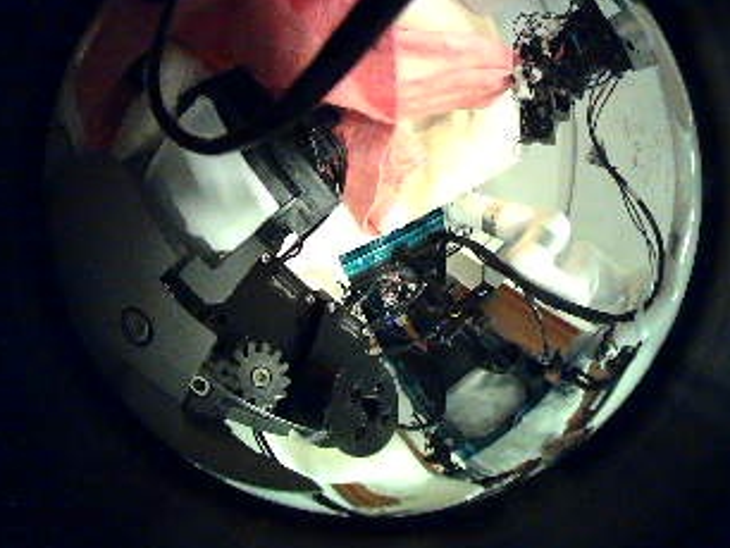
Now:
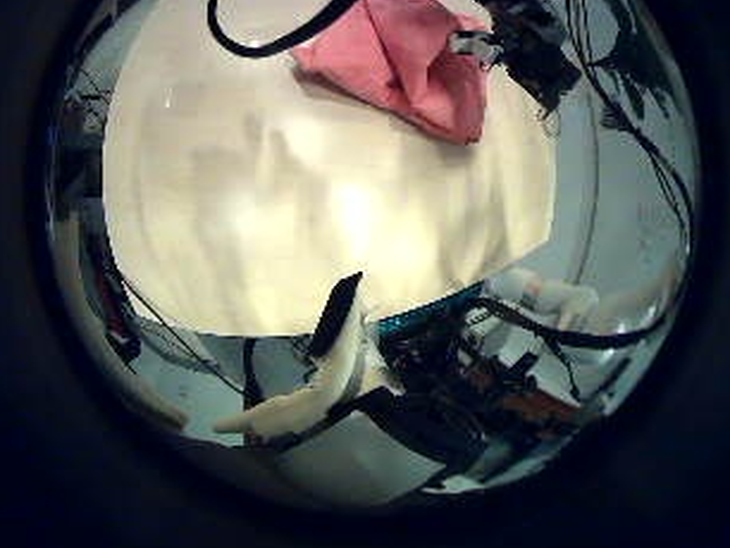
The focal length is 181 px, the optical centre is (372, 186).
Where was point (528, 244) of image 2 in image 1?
[492, 168]
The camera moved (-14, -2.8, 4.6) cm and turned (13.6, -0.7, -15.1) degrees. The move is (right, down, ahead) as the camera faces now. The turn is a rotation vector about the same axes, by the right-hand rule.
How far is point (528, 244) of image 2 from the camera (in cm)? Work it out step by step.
Match in image 1: (492, 168)
Lens distortion: too large to triangulate
Depth: about 43.6 cm
